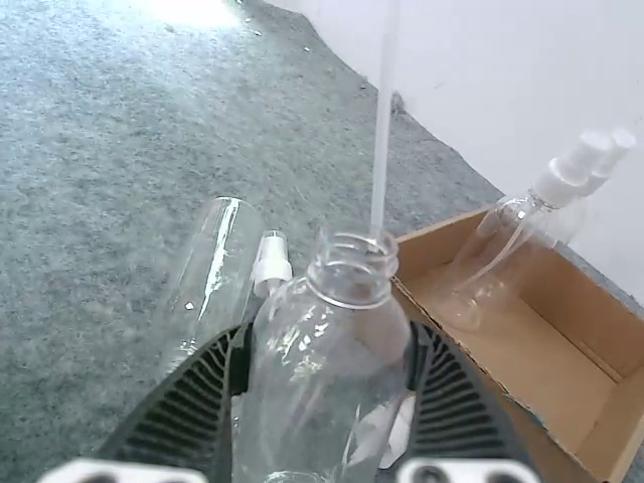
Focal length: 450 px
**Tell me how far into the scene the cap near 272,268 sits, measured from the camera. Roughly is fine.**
That's 0.27 metres.

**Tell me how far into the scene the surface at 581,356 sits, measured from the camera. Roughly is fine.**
That's 0.34 metres.

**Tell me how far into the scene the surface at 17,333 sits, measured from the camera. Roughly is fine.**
That's 0.20 metres.

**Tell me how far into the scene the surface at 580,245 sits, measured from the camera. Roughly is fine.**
That's 0.45 metres.

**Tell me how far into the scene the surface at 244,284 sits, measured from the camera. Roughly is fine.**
That's 0.27 metres.

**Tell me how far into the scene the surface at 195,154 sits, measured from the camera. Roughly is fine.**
That's 0.34 metres.

